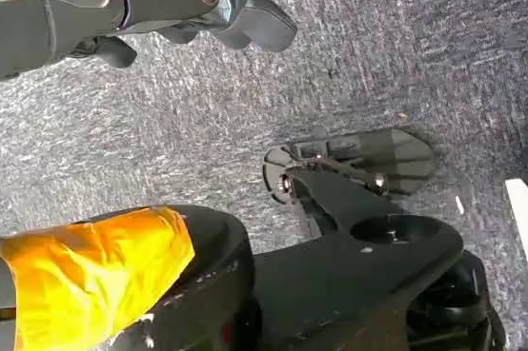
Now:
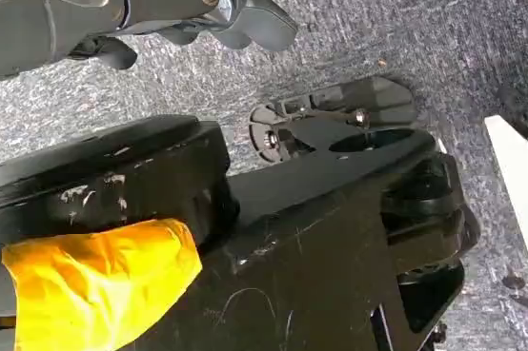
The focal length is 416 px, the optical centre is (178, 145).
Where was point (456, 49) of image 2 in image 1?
[479, 109]
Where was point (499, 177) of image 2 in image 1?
[518, 241]
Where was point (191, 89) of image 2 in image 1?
[206, 123]
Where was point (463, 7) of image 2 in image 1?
[489, 67]
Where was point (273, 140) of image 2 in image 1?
[286, 184]
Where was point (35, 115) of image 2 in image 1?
[48, 134]
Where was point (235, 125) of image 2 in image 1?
[248, 163]
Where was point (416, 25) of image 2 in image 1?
[439, 81]
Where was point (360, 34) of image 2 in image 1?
[382, 85]
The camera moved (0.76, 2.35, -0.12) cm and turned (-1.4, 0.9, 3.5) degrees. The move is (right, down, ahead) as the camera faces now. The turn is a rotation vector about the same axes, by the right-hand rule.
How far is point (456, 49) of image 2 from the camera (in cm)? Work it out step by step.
Match in image 1: (479, 109)
Lens distortion: small
With the camera's turn undone = (479, 109) rotated by (1.4, -0.9, -3.5) degrees = (467, 81)
Disparity in y = 81 - 49 = 32 px
Pixels from centre = 81 - 145 = -64 px
Depth = (focal length * move down - pixels from centre * move ahead) / disparity = (416 * 2.35 - (-64) * (-0.12)) / 32 = (977.6 - 7.68) / 32 = 969.92 / 32 = 30.3 cm
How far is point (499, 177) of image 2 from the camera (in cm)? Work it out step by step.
Match in image 1: (518, 241)
Lens distortion: small
With the camera's turn undone = (518, 241) rotated by (1.4, -0.9, -3.5) degrees = (510, 209)
Disparity in y = 209 - 177 = 32 px
Pixels from centre = 209 - 145 = 64 px
Depth = (focal length * move down - pixels from centre * move ahead) / disparity = (416 * 2.35 - 64 * (-0.12)) / 32 = (977.6 - (-7.68)) / 32 = 985.28 / 32 = 30.8 cm
